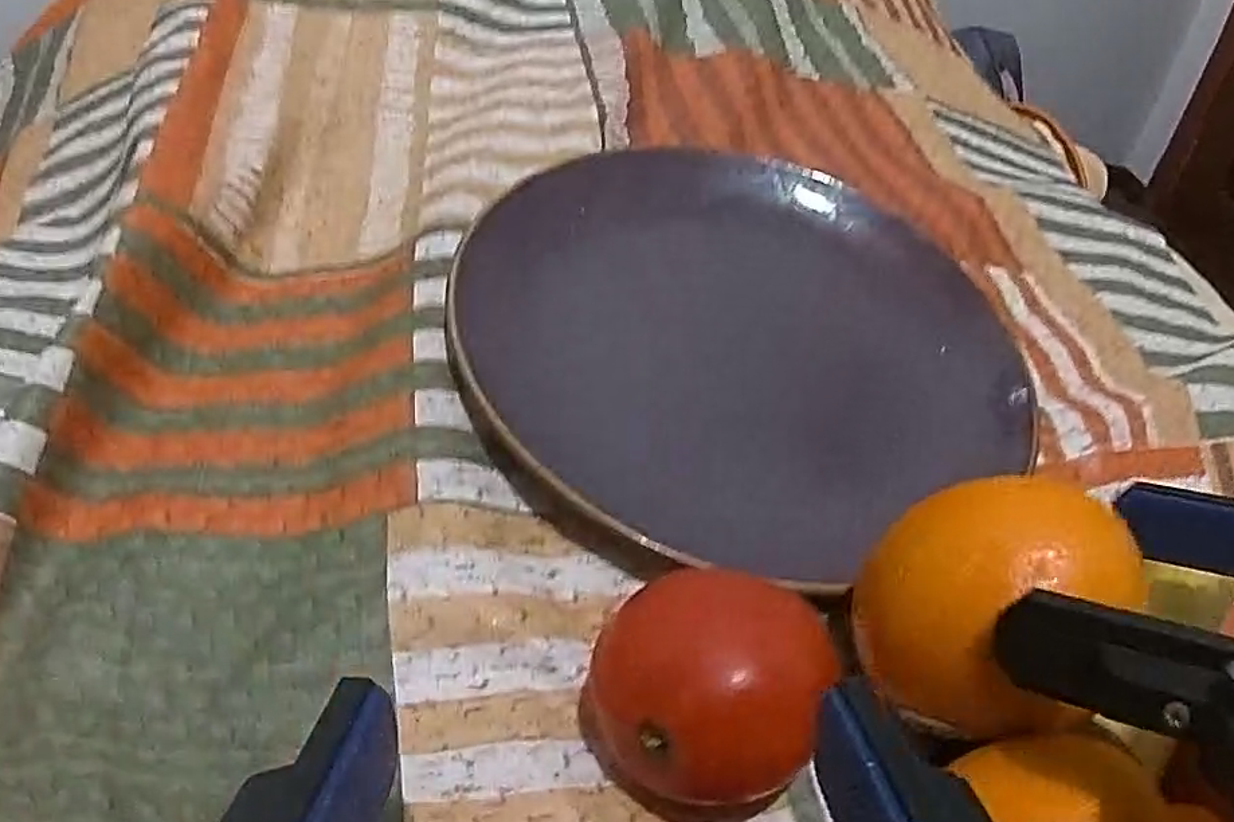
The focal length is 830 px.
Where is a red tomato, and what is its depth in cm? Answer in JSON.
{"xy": [713, 668], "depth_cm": 15.1}
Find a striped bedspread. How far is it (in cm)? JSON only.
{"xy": [19, 545], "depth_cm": 17.3}
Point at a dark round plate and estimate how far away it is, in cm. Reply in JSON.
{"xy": [721, 352], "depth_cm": 26.0}
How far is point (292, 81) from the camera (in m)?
0.319
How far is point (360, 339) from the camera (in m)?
0.246
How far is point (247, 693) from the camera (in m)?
0.169
